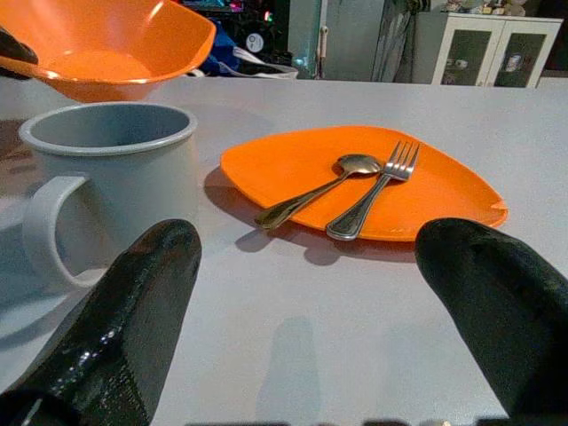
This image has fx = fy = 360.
Query: Do you see a mug anywhere? Return a boolean.
Result: True
Query: Give the depth of pixel [429, 169] relative to the camera. Report lengths in inches.
Result: 13.2 inches.
